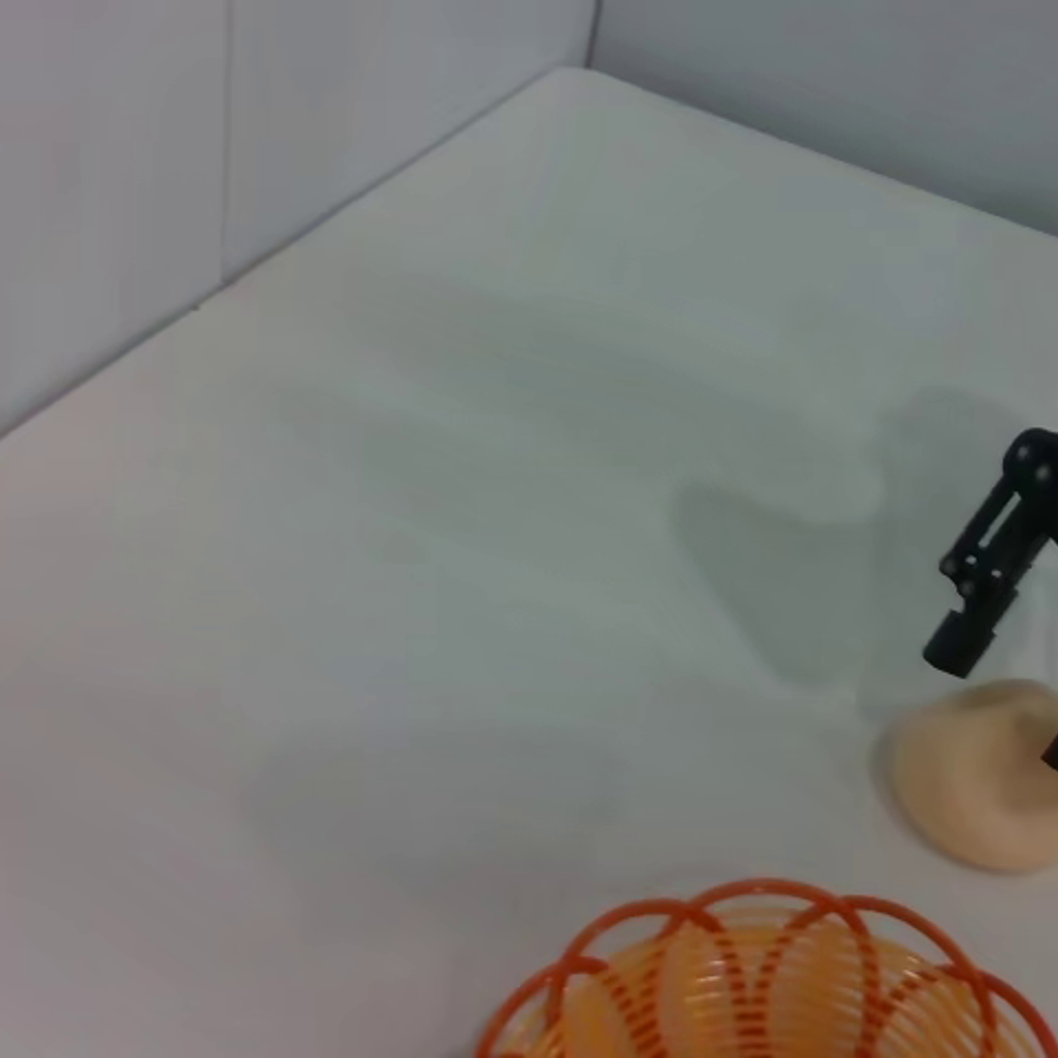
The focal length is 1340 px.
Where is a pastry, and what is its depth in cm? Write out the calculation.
Position in the image: (990, 772)
Opposite edges: (954, 695), (1024, 873)
Size in pixels = sqrt((1024 - 954)^2 + (873 - 695)^2) = 191 px
Physical size: about 5.6 cm
Depth = focal length * physical size / size in pixels = 1340 * 5.6 / 191 = 39.3 cm
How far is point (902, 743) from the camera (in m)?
0.427
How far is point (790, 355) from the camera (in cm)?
61.5
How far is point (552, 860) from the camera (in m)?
0.372
